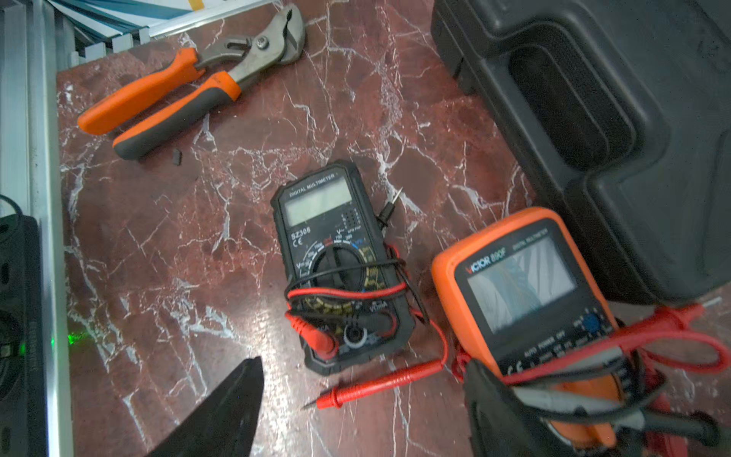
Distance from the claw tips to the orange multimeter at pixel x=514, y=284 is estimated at 4.0 inches.
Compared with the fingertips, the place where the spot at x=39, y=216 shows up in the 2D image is higher.
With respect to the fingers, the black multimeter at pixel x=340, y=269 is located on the left.
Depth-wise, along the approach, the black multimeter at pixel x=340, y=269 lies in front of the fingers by 2.4 inches.
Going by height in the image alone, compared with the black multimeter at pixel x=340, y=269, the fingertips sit lower.
